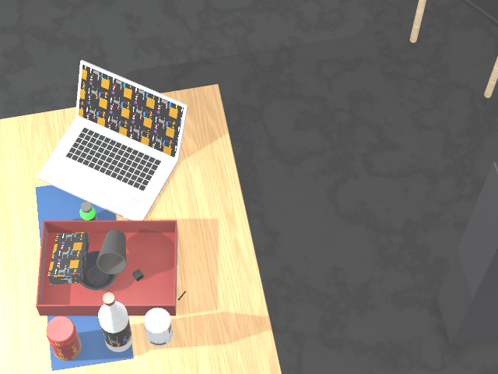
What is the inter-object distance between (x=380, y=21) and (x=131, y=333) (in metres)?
2.074

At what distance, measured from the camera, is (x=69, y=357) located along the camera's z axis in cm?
316.8

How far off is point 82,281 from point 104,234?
209mm

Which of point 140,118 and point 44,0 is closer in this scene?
point 140,118

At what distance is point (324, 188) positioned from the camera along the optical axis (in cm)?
439.7

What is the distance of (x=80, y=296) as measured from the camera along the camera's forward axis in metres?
3.277

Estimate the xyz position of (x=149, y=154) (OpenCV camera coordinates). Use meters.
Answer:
(-0.297, -0.097, 3.481)

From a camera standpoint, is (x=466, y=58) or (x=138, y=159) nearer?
(x=138, y=159)

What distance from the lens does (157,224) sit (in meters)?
3.321

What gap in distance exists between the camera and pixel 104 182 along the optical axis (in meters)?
3.435

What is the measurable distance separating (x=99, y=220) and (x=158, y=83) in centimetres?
139.3

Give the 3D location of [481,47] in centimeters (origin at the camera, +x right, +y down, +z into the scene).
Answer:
(93.8, -56.1, 469.9)

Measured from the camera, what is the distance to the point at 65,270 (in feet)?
10.485

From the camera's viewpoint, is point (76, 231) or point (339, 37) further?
point (339, 37)

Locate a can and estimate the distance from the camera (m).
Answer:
[158, 326], 3.126 m

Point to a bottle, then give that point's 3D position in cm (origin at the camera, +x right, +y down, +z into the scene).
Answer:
(115,324), at (-34.8, 35.8, 303.4)

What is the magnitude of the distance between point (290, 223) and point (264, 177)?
0.704 ft

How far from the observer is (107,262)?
3.264 meters

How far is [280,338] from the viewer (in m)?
4.119
